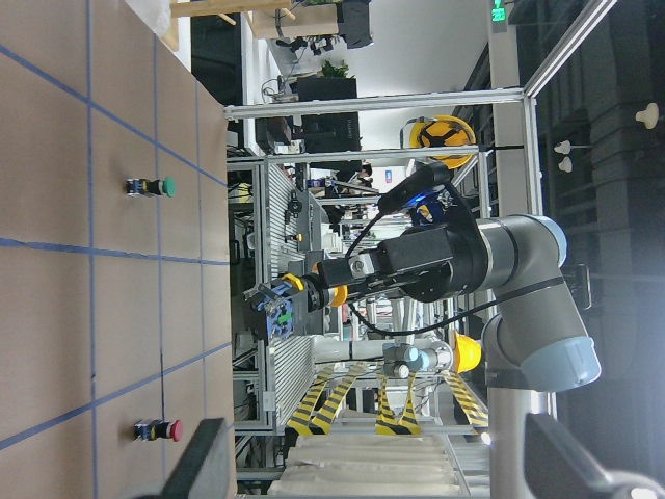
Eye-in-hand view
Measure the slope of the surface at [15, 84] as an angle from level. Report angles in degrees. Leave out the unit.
0
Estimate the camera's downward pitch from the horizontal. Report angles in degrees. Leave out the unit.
5
